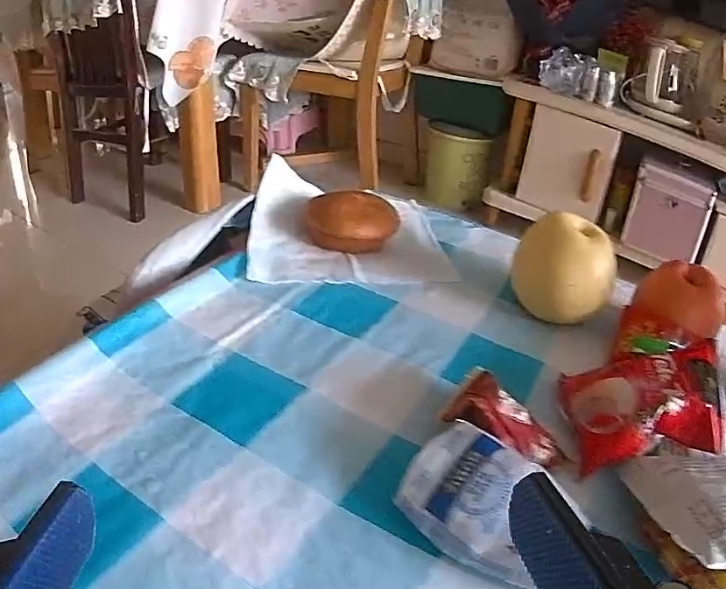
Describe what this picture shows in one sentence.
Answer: A gripper's two blue fingers reach over a table with a blue and white checked cloth, holding a brown bun-like item on a white napkin, a pale yellow fruit, an orange-red fruit and several packets, with chairs and a cabinet behind.
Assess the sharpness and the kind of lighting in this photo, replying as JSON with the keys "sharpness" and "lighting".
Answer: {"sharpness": "somewhat soft and blurry", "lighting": "daylight, uneven indoors"}
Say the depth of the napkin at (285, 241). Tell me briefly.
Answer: Roughly 439 millimeters.
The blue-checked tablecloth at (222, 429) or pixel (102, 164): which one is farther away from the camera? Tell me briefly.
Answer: That's pixel (102, 164).
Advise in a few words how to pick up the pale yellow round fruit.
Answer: Grip its sides gently to avoid bruising.
